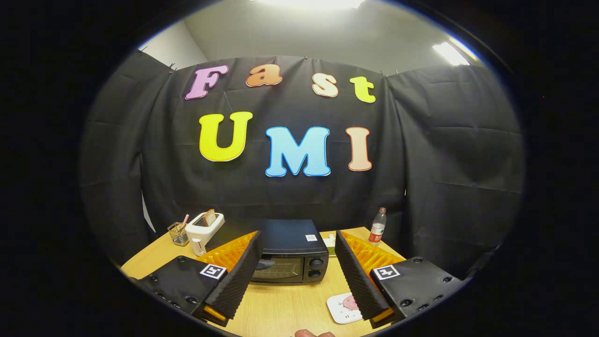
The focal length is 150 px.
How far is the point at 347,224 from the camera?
0.843 metres

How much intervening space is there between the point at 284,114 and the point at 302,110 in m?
0.104

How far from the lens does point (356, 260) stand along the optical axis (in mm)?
82

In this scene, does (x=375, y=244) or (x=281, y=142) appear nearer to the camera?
(x=375, y=244)

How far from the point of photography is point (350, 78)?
33.96 inches

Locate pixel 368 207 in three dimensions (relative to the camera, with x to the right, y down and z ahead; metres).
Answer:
(0.417, 0.265, 0.875)

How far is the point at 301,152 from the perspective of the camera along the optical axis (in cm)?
79.0

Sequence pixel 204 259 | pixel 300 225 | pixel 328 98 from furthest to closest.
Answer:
pixel 328 98 → pixel 300 225 → pixel 204 259

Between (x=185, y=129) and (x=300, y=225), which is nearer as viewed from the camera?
(x=300, y=225)

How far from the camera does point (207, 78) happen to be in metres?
0.670

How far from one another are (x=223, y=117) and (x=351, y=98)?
80.7 cm

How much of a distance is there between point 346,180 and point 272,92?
0.739m

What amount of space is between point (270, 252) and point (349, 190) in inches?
25.33

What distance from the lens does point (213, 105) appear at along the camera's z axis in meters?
0.694

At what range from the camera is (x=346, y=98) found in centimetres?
85.1

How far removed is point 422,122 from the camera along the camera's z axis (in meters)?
0.645

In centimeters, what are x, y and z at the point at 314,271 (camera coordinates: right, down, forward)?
(2.9, 31.8, 32.3)

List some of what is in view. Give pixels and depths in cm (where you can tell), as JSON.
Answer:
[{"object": "table", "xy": [281, 306]}, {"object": "closed toaster oven", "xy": [290, 255], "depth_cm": 31.1}]
